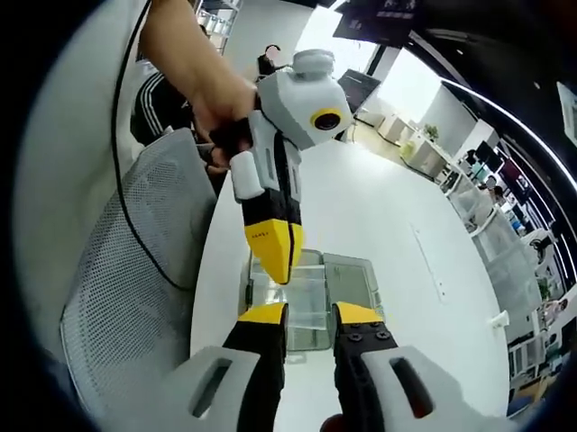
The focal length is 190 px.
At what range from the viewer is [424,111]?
3.720 metres

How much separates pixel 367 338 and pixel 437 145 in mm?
5282

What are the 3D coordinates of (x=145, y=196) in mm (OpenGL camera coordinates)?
(-210, 31, -190)

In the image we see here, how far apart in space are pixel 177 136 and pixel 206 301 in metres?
0.265

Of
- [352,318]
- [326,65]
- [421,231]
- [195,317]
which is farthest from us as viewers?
[421,231]

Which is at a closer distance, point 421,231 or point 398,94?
point 421,231

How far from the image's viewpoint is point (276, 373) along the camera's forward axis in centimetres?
5.3

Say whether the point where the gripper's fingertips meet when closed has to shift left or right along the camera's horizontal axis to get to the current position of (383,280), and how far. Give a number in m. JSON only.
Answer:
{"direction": "right", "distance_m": 0.167}

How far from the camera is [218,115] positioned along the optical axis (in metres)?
0.145

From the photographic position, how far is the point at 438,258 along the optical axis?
51.1 centimetres

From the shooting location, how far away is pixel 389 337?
0.068m

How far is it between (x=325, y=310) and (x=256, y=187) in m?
0.221

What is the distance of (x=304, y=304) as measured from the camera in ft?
0.942

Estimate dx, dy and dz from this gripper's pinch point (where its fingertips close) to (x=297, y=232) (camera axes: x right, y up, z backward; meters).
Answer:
(-0.015, 0.045, -0.032)

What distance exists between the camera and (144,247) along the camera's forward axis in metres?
0.182

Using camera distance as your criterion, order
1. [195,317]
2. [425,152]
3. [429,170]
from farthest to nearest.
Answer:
[429,170], [425,152], [195,317]

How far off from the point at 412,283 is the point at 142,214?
55.4cm

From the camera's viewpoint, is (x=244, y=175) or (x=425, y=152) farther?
(x=425, y=152)

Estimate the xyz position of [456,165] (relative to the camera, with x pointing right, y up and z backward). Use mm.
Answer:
(3201, 1142, -2891)

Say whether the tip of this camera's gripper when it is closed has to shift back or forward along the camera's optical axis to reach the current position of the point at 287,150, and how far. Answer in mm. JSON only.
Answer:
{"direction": "forward", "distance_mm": 44}

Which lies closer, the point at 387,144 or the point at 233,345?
the point at 233,345

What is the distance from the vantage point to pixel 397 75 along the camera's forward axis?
3.186 meters

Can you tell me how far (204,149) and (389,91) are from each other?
4.791 metres

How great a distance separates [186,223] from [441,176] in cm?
473.2

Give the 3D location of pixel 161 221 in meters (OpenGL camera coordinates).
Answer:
(-0.205, -0.003, -0.223)

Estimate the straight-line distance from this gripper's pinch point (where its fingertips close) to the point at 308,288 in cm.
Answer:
16.6

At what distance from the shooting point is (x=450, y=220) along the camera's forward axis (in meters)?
0.763
